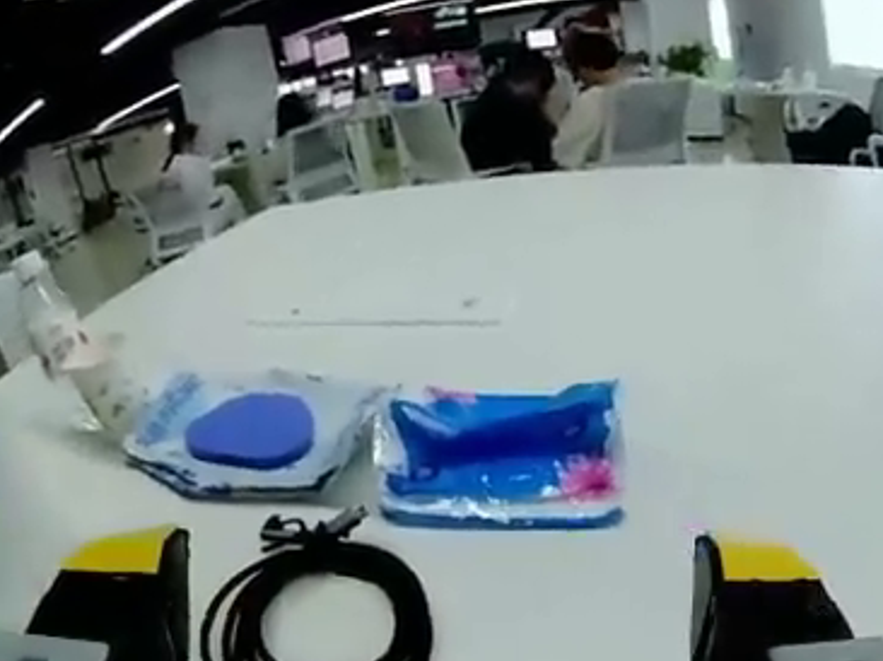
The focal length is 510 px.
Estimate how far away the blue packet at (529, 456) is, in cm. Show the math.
Actual size ~ 13.2 cm
Edge pixels: (377, 460), (616, 454)
Apparent size = sqrt((616 - 377)**2 + (460 - 454)**2) = 239 px
Depth = focal length * actual size / apparent size = 510 * 13.2 / 239 = 28.2 cm
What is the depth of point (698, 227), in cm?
55.9
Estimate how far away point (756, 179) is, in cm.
70.8
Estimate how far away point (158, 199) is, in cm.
267.9
